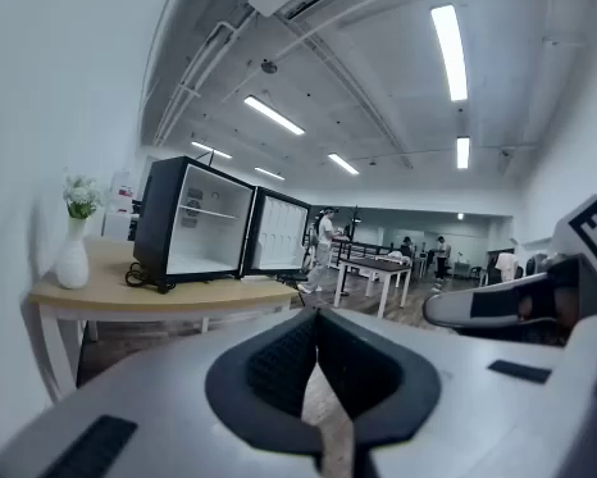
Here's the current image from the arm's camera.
The spot at (459, 94) has a depth from the camera of 132 centimeters.
Of the spot at (483, 183) and the spot at (490, 230), the more remote from the camera is the spot at (490, 230).
Relative to the camera, the spot at (249, 300) sits at a depth of 76 centimeters.
The picture puts the spot at (413, 169) at a depth of 449 centimeters.
In camera coordinates, the spot at (434, 159) has a depth of 384 centimeters.
The spot at (397, 55) sits 162 centimeters from the camera.
Measured point to point, the spot at (413, 169) and the spot at (459, 94) are 347 centimeters apart.
The 3D distance between the spot at (483, 183) and the spot at (490, 230) comes to 161 centimeters.
